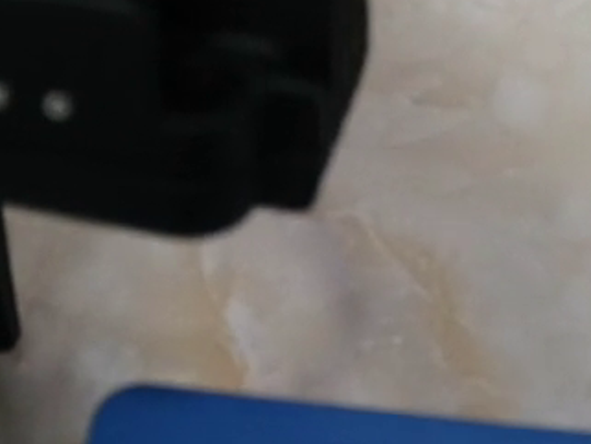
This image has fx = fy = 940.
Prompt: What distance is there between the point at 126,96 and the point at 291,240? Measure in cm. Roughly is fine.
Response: 15 centimeters

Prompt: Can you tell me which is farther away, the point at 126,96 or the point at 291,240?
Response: The point at 291,240

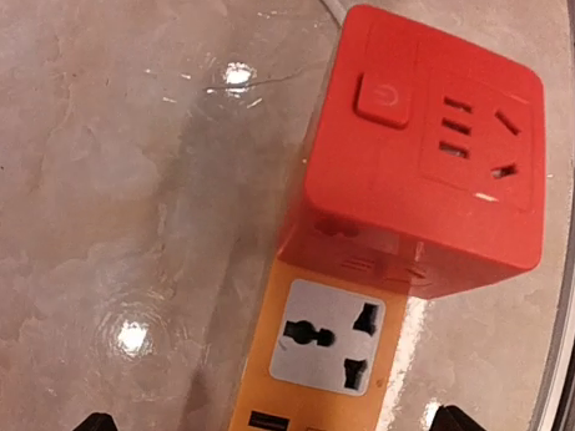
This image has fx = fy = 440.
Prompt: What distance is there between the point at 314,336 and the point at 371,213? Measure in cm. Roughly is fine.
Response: 6 centimeters

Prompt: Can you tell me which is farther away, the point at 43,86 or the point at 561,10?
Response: The point at 561,10

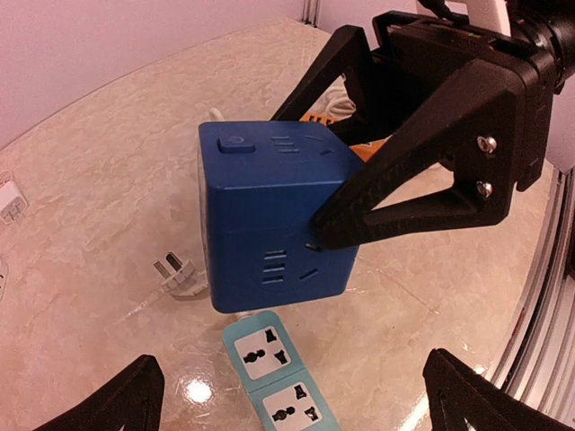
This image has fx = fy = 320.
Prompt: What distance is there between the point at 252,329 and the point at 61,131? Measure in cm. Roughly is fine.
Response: 44 centimeters

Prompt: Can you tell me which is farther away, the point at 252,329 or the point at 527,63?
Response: The point at 252,329

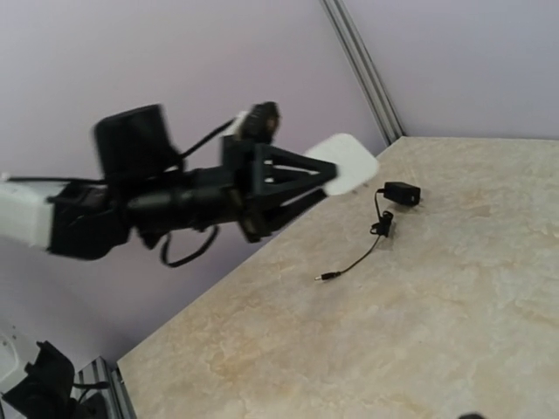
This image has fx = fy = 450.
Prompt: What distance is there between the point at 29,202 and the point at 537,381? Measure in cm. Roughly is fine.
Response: 49 centimeters

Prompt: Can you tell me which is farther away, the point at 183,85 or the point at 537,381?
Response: The point at 183,85

